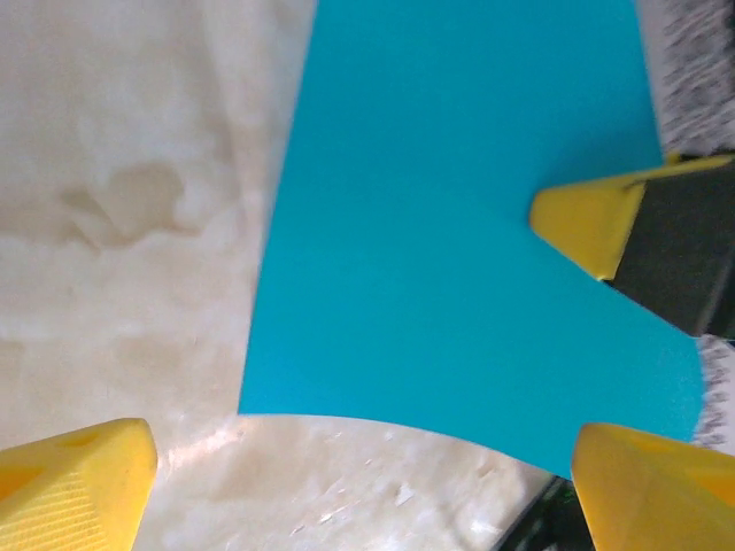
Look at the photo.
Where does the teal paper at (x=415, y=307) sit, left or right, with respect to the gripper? right
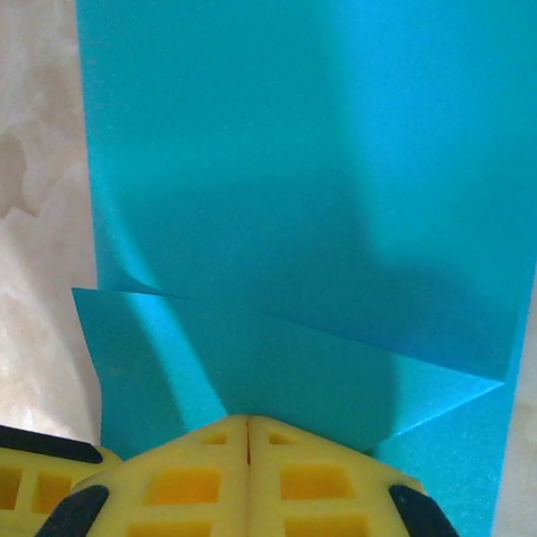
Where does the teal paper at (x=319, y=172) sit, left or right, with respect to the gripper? right
